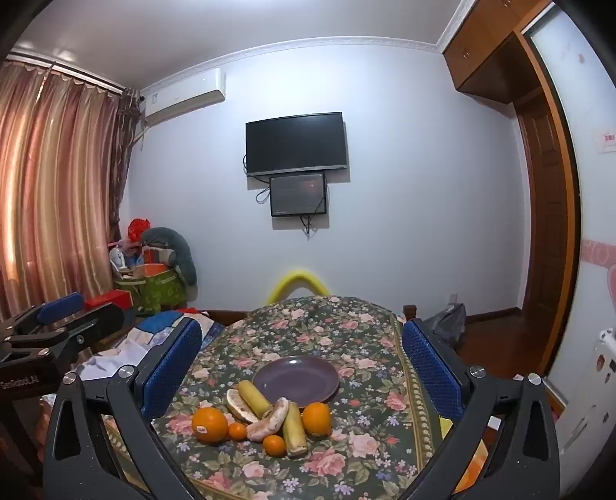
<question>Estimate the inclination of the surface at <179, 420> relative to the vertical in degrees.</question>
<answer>about 90°</answer>
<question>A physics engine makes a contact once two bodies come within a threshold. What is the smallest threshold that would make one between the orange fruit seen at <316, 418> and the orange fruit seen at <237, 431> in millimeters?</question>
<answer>about 98 mm</answer>
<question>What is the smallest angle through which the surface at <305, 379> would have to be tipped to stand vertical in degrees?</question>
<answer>about 84°</answer>
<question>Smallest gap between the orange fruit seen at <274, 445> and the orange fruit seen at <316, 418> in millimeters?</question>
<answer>about 48 mm</answer>
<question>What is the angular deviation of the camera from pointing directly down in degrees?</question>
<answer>about 84°</answer>
